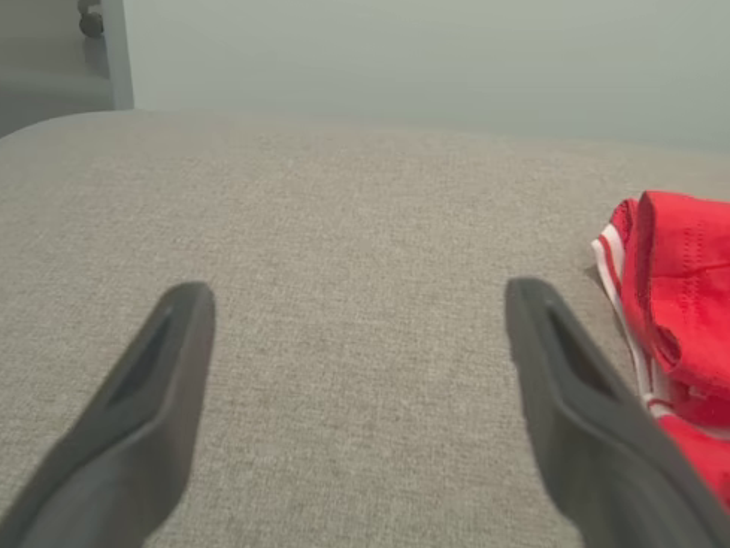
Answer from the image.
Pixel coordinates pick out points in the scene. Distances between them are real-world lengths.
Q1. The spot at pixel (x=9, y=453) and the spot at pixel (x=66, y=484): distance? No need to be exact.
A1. 225 millimetres

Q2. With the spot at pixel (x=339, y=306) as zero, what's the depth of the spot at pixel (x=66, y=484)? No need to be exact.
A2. -265 millimetres

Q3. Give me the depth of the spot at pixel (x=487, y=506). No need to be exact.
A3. 251 millimetres

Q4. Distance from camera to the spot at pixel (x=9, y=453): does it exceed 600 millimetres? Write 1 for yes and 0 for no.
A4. 0

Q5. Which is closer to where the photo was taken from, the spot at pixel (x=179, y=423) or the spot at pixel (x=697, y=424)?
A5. The spot at pixel (x=179, y=423)

